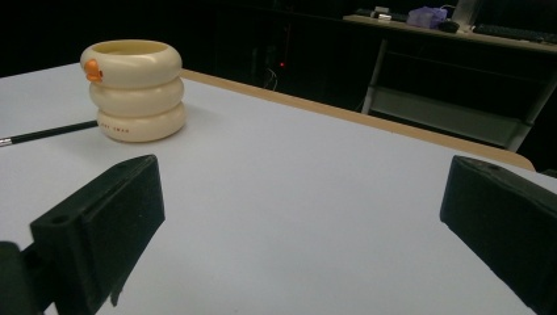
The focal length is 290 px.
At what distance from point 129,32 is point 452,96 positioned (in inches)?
60.24

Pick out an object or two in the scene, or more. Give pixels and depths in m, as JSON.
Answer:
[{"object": "cup", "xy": [134, 89], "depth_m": 0.295}]

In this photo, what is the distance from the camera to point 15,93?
0.416 metres

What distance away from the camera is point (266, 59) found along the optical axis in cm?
188.9

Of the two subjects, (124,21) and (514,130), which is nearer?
(124,21)

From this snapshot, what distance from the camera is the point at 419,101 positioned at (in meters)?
1.517

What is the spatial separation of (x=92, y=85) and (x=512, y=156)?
21.93 inches

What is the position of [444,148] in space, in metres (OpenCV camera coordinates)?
(0.216, -0.011, 0.369)

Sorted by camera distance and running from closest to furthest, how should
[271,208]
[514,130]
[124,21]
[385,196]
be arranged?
[271,208] → [385,196] → [124,21] → [514,130]

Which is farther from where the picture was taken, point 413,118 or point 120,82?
point 413,118

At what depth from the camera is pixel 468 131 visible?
1454 millimetres

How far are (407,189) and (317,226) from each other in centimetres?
11.5

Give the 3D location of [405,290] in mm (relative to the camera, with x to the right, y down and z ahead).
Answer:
(87, 91, 193)

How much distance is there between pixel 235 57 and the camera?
1.665m

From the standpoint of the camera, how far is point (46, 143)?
31.3 centimetres

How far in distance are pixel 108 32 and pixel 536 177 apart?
1306 millimetres

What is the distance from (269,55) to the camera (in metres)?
1.925

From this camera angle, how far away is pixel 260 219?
0.241 metres
